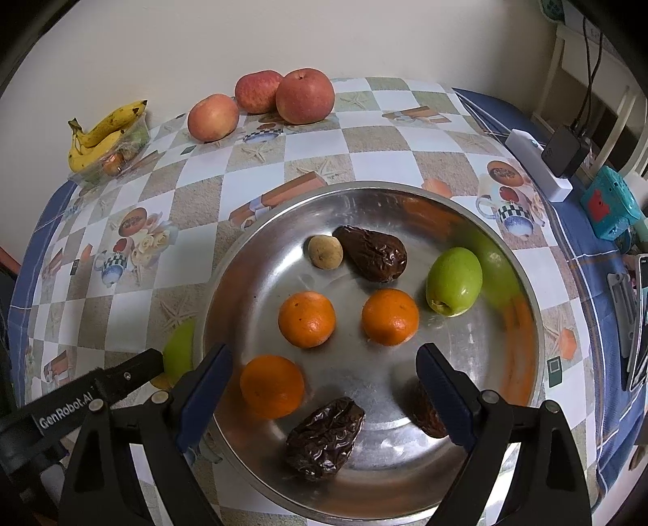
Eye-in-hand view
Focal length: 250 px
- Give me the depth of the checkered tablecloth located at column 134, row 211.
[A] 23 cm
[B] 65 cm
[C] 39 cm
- A
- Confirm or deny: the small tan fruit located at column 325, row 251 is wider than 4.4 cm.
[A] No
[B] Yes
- A
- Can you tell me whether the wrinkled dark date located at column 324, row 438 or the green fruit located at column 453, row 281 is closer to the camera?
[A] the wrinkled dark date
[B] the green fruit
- A
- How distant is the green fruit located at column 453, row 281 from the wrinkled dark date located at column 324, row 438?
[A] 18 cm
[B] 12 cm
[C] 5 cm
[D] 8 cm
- B
